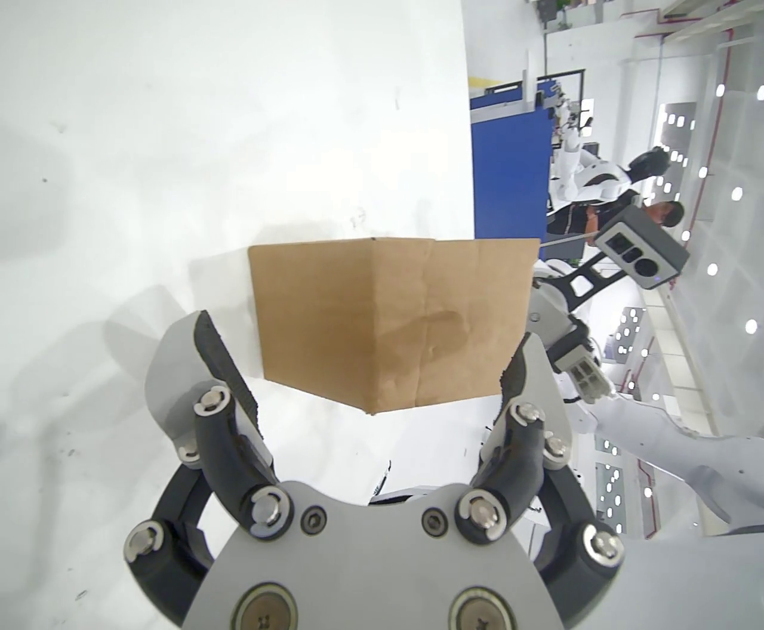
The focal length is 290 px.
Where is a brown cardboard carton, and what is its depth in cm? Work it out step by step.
Pixel: (370, 324)
Edges: (393, 238), (402, 408)
Size in the image = √((402 − 393)² + (408 − 238)²) = 170 px
Real size ≈ 8.1 cm
Distance = focal length × real size / size in the image = 290 × 8.1 / 170 = 13.8 cm
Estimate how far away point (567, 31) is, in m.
4.538
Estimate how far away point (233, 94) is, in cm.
13.8
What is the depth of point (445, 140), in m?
0.399
